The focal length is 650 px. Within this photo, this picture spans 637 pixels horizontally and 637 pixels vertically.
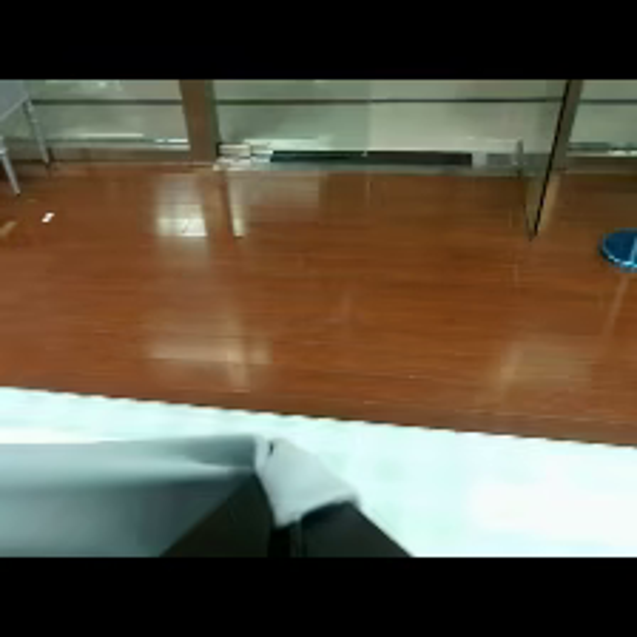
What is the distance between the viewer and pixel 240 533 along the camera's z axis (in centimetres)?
14.2

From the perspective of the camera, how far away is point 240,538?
0.456 feet
